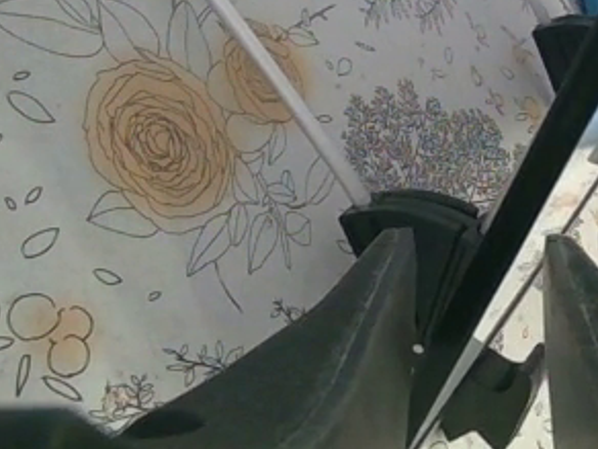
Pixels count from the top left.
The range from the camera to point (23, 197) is 18.4 centimetres.
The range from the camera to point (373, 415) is 9.2 centimetres.
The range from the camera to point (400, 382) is 11.6 centimetres.
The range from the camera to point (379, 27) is 28.4 centimetres.
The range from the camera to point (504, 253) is 12.9 centimetres.
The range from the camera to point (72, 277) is 18.6 centimetres.
